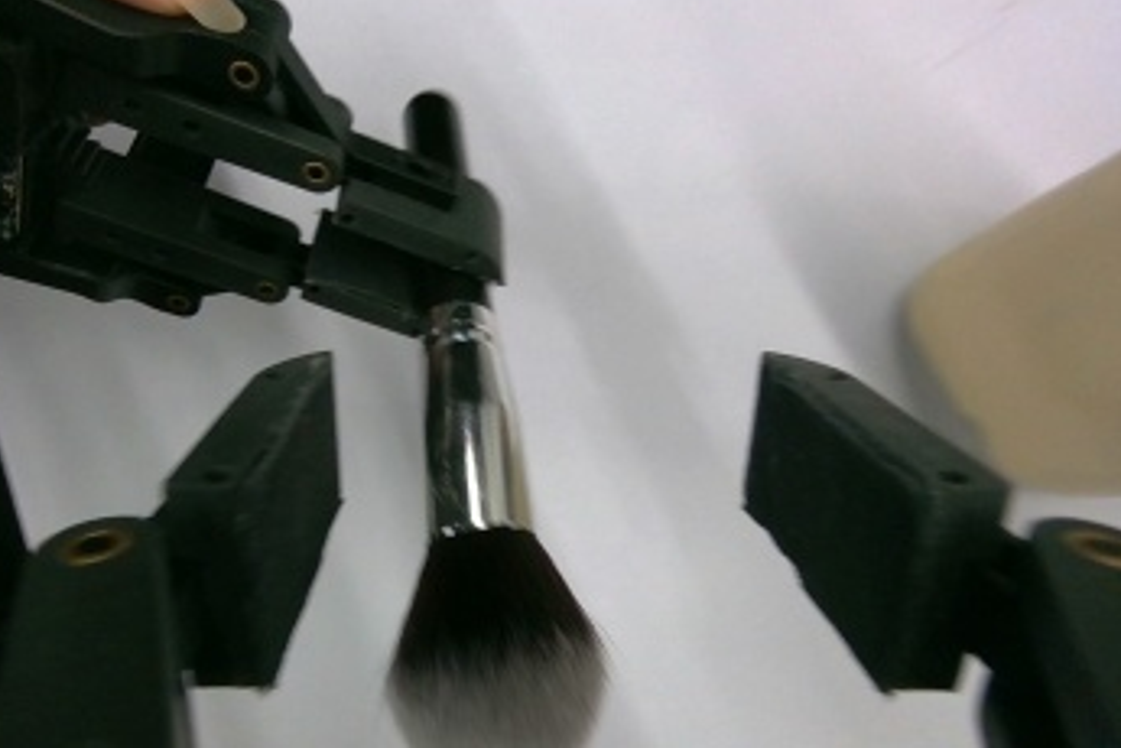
(1) I need the width of the silver ferrule at (476,476). Give it in inches. Just the number.
Solution: 0.6
